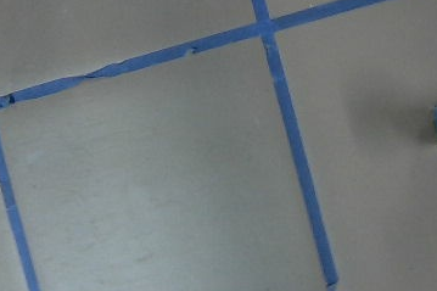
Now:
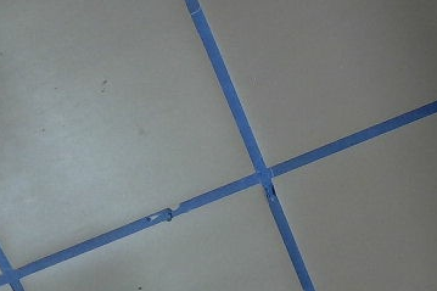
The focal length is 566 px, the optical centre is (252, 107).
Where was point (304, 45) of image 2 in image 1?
[113, 261]
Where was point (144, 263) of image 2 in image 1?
out of view
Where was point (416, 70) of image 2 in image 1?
out of view
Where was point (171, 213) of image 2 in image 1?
out of view
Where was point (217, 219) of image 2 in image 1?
out of view
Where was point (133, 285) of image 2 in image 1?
out of view
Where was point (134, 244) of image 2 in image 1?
out of view
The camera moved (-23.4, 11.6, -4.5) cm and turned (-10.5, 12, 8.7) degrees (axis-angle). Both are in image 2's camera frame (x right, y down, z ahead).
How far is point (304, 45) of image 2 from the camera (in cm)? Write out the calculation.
In image 1: (113, 261)
Lens distortion: small
With the camera's turn undone = (113, 261) rotated by (10.5, -12, -8.7) degrees = (5, 190)
Shift in x = 5 − 304 = -299 px
Pixels from centre = 5 − 252 = -247 px
Depth = (focal length × move right − pixels from centre × move ahead) / shift = (566 × (-23.4) − (-247) × (-4.5)) / (-299) = (-13244.4 − 1111.5) / (-299) = -14355.9 / (-299) = 48.0 cm
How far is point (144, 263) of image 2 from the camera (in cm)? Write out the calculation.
In image 1: out of view, so can't triangulate
Depth by eye ≈ 52.0 cm
